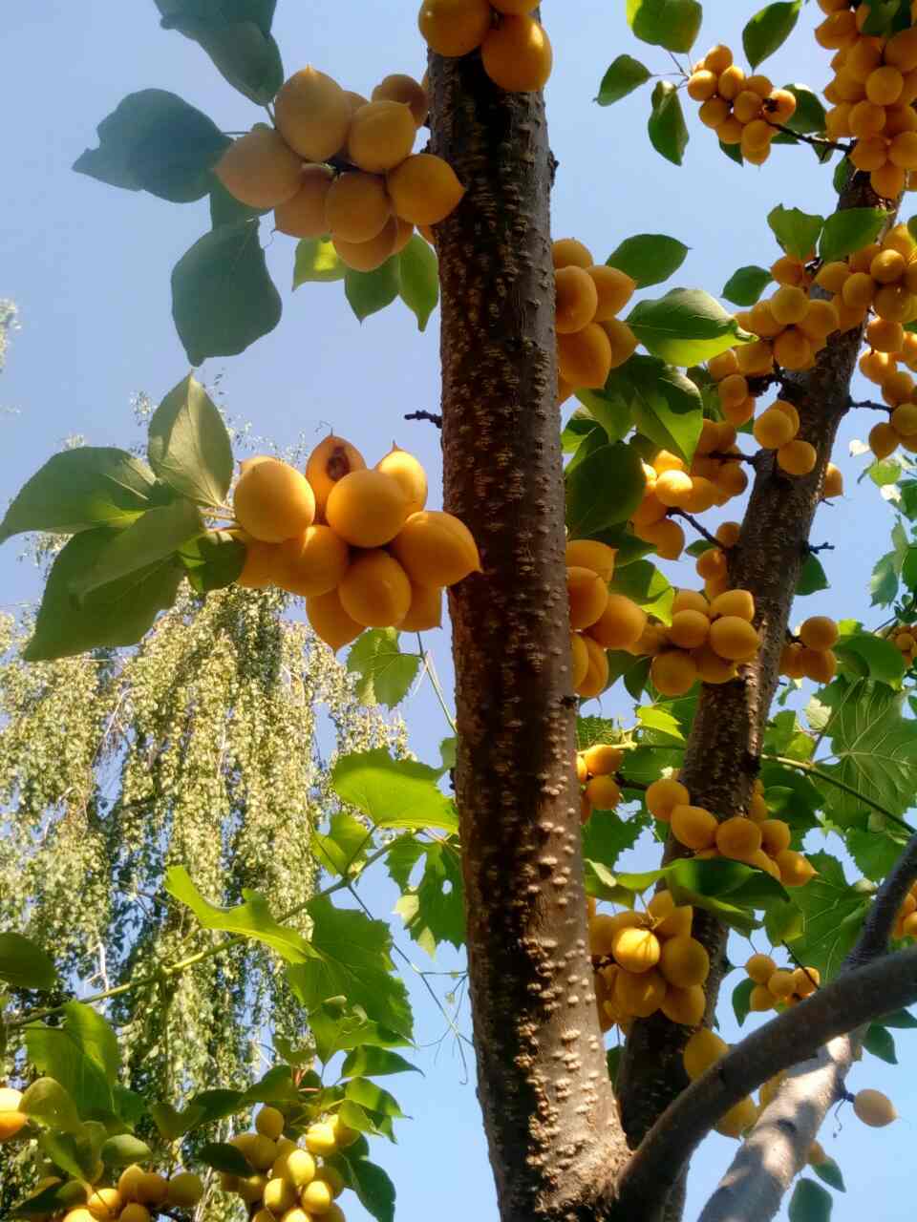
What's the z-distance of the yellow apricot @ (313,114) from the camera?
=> Approximately 63.6 cm.
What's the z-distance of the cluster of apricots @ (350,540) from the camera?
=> Approximately 58.0 cm.
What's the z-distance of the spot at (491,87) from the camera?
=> Approximately 64.9 cm.
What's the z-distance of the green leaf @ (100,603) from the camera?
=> Approximately 59.3 cm.
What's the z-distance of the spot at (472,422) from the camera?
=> Approximately 62.0 cm.
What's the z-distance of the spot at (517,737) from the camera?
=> Approximately 59.3 cm.
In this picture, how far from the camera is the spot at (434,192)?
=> Approximately 62.6 cm.
